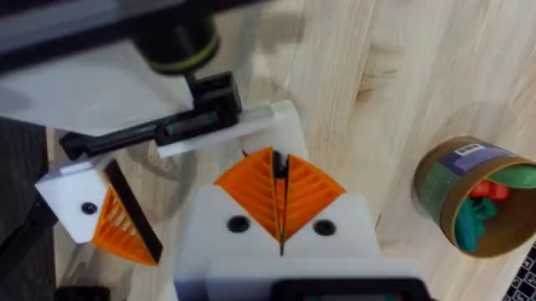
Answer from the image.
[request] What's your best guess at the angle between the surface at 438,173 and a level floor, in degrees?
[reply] 84
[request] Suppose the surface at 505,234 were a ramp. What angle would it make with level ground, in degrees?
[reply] 79
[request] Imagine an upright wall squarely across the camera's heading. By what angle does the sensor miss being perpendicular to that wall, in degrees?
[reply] 23
